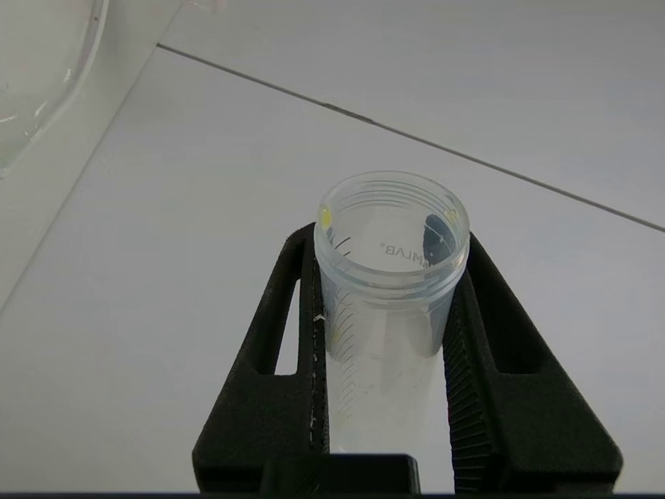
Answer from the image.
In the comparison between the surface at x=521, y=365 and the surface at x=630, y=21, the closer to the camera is the surface at x=521, y=365.
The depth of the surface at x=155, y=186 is 34.3 cm.
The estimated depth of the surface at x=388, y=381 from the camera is 15.1 cm.
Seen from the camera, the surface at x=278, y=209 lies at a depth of 35.4 cm.
